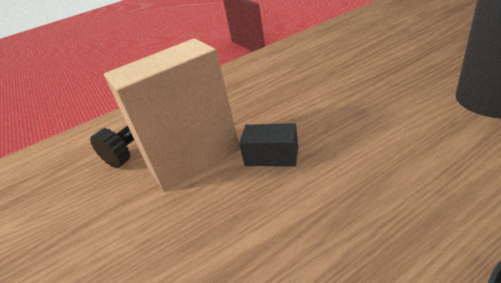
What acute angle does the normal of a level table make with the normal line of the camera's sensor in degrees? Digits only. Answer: 53
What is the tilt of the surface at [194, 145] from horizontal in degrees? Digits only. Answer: 90
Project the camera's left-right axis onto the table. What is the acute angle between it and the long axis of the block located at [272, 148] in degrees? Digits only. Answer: 11
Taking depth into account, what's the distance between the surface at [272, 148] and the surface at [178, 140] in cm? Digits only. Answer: 7.6
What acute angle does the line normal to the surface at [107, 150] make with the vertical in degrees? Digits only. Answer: 90
